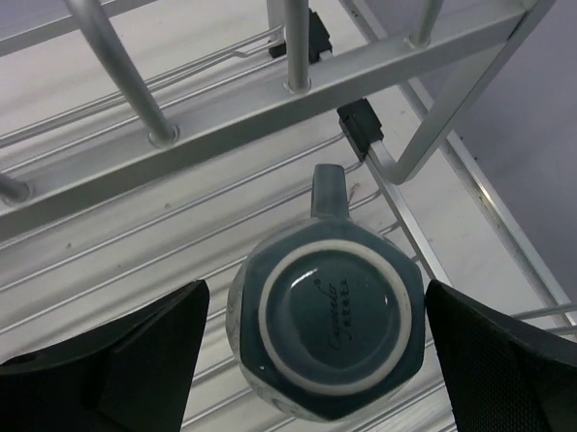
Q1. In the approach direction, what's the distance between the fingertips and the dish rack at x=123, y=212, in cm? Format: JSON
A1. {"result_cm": 11.4}

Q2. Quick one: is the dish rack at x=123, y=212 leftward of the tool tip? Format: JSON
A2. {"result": true}

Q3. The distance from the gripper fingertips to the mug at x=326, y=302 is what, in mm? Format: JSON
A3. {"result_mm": 30}

